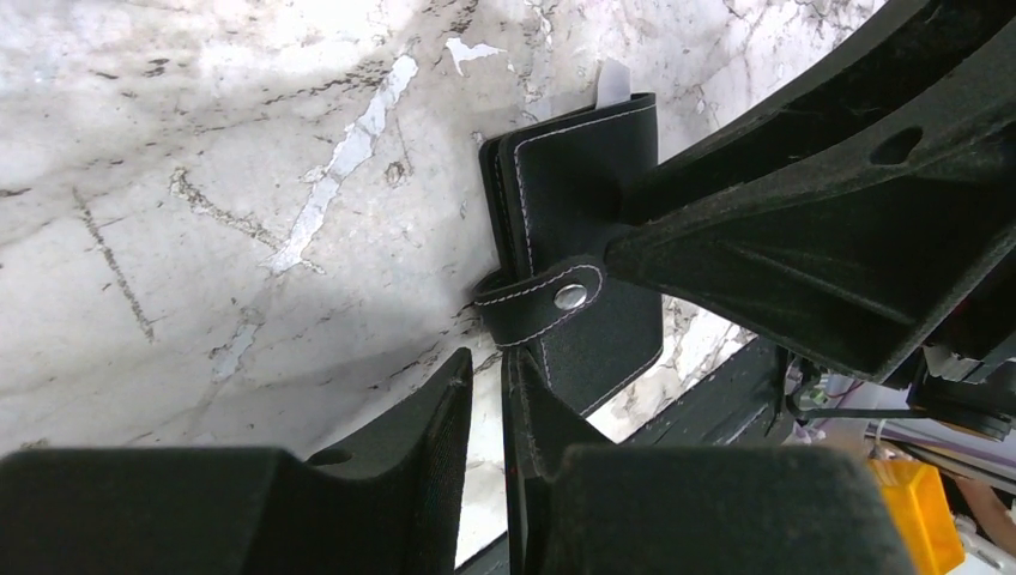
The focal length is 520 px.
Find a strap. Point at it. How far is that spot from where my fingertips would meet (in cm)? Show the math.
Where the fingertips would meet: pixel (487, 358), depth ≈ 14.9 cm
Strap: pixel (527, 306), depth ≈ 14.8 cm
Forward = object depth - fingertip depth = 14.8 - 14.9 = -0.1 cm
Right of the fingertips ≈ 1.1 cm
Down from the fingertips ≈ -1.5 cm
Straight-line distance = sqrt(forward^2 + right^2 + down^2) = sqrt((-0.1)^2 + 1.1^2 + (-1.5)^2) = 1.9 cm
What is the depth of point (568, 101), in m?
0.173
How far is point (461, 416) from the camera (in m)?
0.116
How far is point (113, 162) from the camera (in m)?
0.096
